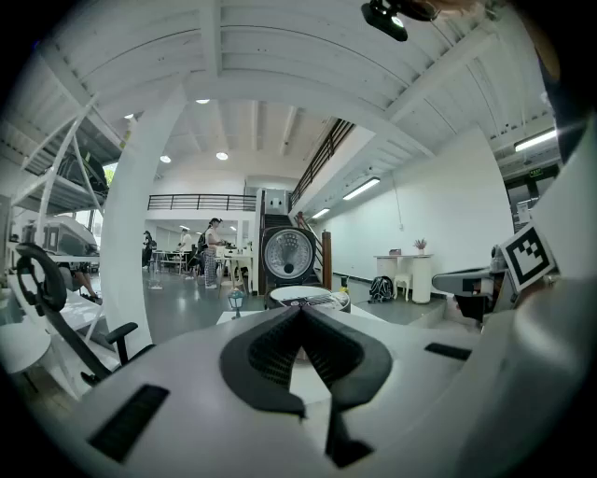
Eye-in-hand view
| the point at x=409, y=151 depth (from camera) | 193.6 cm |
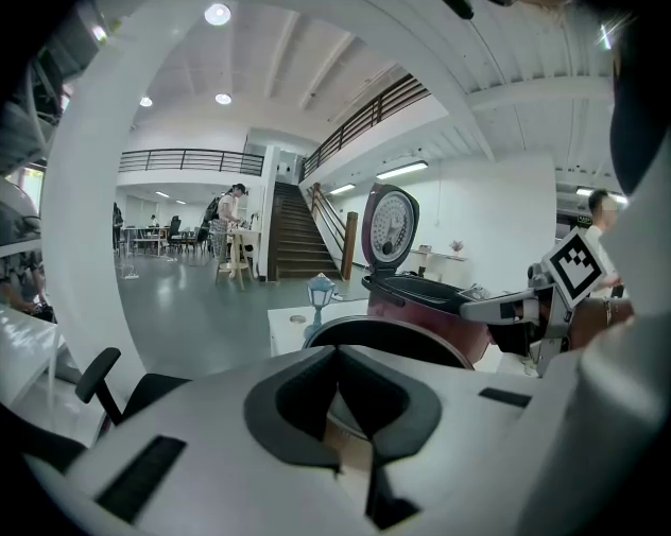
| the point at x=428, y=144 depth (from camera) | 206.6 cm |
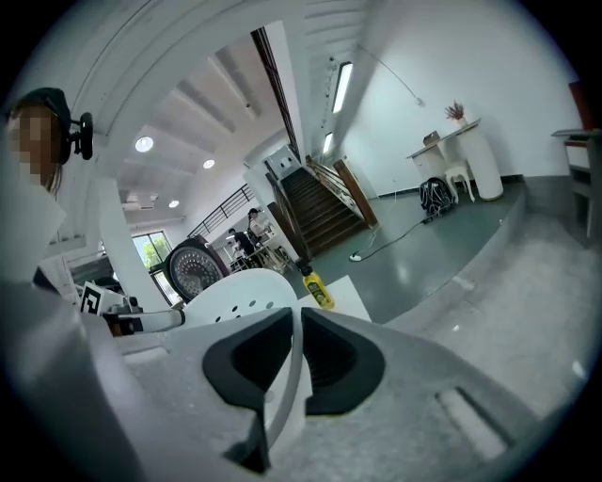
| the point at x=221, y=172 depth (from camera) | 547.8 cm |
